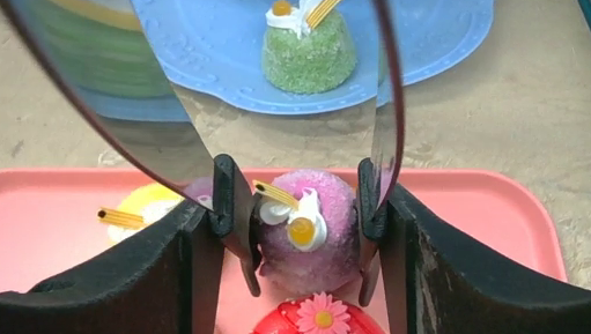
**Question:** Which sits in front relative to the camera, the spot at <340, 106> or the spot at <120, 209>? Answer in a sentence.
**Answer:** The spot at <120, 209> is closer to the camera.

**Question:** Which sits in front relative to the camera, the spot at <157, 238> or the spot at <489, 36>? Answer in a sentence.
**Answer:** The spot at <157, 238> is closer to the camera.

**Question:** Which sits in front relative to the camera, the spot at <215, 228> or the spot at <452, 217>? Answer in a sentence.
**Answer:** The spot at <215, 228> is closer to the camera.

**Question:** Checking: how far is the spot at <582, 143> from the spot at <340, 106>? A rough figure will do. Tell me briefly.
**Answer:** ~13 centimeters

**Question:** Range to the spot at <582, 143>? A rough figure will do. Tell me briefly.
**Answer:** Roughly 26 centimeters from the viewpoint.

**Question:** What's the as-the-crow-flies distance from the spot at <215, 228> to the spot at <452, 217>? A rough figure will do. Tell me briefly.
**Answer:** About 16 centimeters, straight-line.

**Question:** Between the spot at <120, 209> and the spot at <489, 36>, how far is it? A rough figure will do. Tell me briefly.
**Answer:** Best guess: 24 centimeters.

